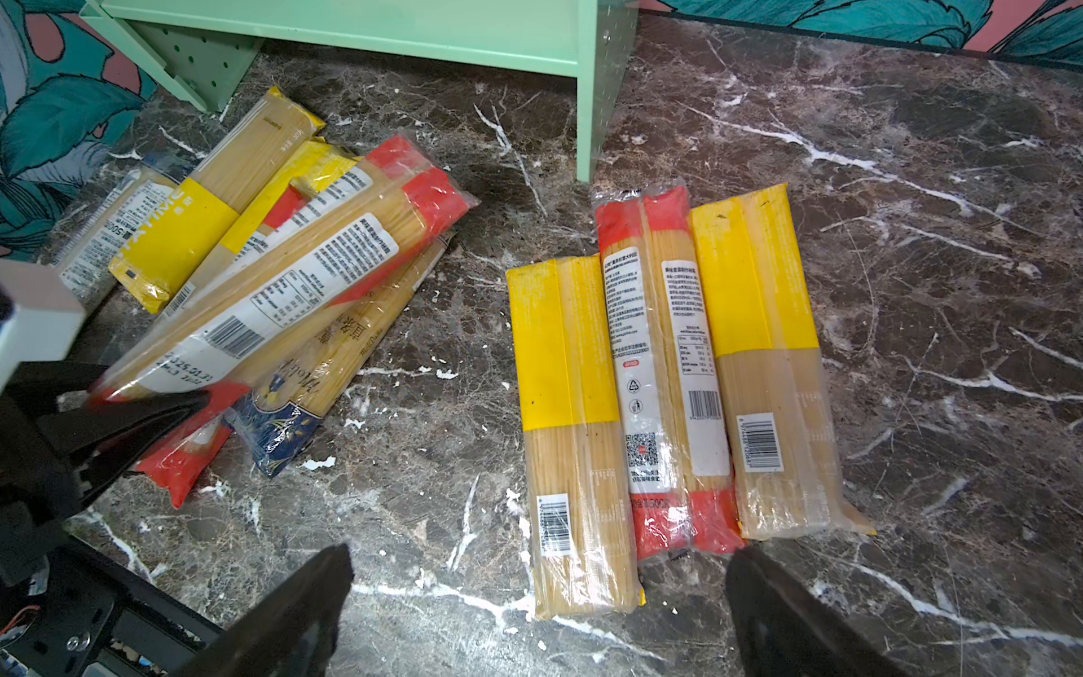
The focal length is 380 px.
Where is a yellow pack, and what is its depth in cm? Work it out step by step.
Pixel: (742, 229)
Opposite edges: (735, 197), (766, 348)
Size in the image = √((766 − 735)² + (348 − 197)²) = 154 px
Real size ≈ 13.3 cm
Distance from the camera = focal length × real size / size in the image = 380 × 13.3 / 154 = 32.8 cm
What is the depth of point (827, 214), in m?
0.354
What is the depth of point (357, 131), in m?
0.455
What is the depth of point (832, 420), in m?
0.275
